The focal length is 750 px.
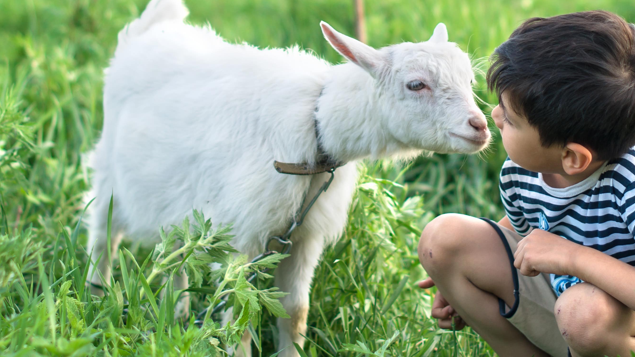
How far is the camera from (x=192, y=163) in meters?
2.38

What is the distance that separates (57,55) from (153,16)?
1.21m

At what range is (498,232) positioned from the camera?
2193 millimetres

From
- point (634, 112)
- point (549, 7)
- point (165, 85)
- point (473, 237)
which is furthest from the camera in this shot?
point (549, 7)

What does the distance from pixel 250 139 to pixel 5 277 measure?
0.83m

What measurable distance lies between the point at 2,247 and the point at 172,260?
26.2 inches

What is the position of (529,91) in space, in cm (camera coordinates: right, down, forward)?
(53, -22, 187)

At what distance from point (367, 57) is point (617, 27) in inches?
26.1

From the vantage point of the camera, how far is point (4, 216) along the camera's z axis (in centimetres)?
242

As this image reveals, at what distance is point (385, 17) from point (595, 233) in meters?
2.85

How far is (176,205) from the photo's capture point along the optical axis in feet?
7.93

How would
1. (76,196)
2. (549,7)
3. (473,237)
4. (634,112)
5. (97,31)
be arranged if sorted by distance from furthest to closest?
1. (549,7)
2. (97,31)
3. (76,196)
4. (473,237)
5. (634,112)

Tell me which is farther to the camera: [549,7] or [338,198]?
[549,7]

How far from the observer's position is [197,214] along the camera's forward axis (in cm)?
192

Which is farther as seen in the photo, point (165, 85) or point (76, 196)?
point (76, 196)

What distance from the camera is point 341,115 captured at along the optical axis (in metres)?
2.14

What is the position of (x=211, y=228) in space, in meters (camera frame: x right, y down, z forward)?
(-0.29, 0.14, 2.08)

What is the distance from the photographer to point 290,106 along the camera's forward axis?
7.35 feet

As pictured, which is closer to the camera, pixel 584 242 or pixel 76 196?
pixel 584 242

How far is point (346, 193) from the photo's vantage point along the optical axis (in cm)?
238

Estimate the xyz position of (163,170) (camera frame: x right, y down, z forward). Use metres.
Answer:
(-0.49, -0.02, 2.42)

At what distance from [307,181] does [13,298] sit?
0.91 metres

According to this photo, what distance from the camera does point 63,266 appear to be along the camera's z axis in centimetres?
213
